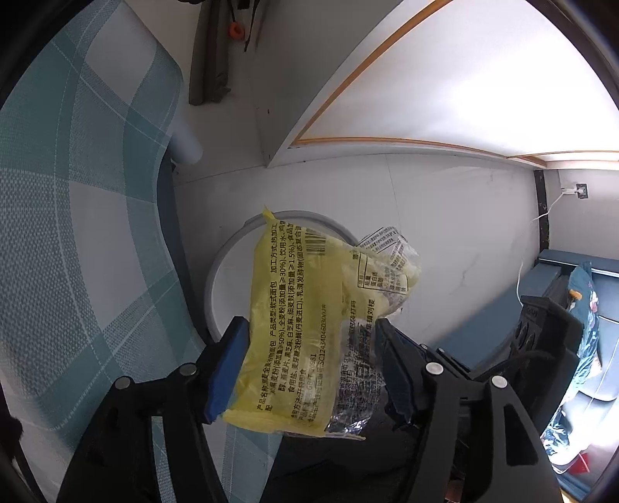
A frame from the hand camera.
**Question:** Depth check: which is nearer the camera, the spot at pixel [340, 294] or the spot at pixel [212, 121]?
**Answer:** the spot at pixel [340, 294]

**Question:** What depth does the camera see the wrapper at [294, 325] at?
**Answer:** 4.6 inches

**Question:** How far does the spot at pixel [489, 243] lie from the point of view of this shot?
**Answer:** 28.0 inches

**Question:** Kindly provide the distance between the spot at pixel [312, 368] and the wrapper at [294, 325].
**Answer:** 0.9 inches

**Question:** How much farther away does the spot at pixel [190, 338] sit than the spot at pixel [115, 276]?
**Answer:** 4.6 inches

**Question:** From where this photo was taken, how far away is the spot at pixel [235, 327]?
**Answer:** 4.3 inches

